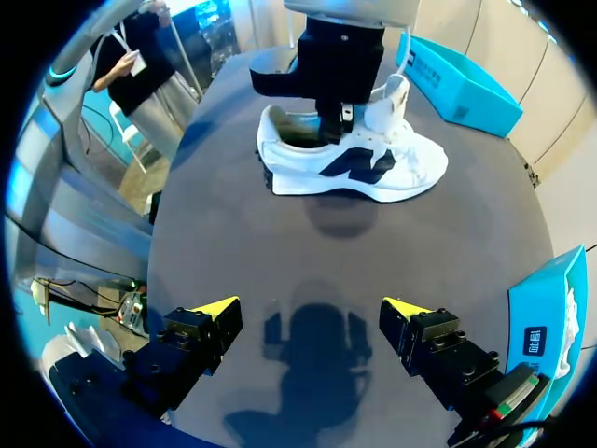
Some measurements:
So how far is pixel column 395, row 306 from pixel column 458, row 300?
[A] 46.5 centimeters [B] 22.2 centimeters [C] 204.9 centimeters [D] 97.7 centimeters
B

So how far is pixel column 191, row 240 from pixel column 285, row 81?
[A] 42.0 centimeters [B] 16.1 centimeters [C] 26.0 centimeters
C

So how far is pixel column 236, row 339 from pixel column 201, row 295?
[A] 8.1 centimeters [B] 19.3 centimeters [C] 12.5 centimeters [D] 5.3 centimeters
A

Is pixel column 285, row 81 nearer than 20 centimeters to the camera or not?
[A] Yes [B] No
A

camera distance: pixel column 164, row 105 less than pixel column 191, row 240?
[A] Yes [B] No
B

